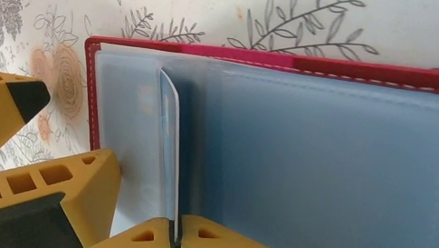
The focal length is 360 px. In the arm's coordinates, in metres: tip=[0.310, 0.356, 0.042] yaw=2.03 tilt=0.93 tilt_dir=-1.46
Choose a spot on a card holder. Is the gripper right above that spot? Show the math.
Card holder: at (318, 162)
Where the gripper would land: (236, 211)
Offset right in the picture ≈ 0.025 m
Offset up in the picture ≈ 0.021 m
Picture right, in the arm's axes = (cos(yaw), sin(yaw)) = (cos(2.03), sin(2.03)) = (-0.443, 0.896)
Picture up, in the arm's axes = (-sin(yaw), cos(yaw)) = (-0.896, -0.443)
Move = offset right × picture right + offset up × picture up = 0.025 × (-0.443, 0.896) + 0.021 × (-0.896, -0.443) = (-0.030, 0.013) m
Target = tip + move = (0.310, 0.356) + (-0.030, 0.013) = (0.280, 0.369) m
Length of the move = √((-0.030)² + 0.013²) = 0.033 m
Lined up (within 0.02 m)? 0.033 ≥ 0.02, so no
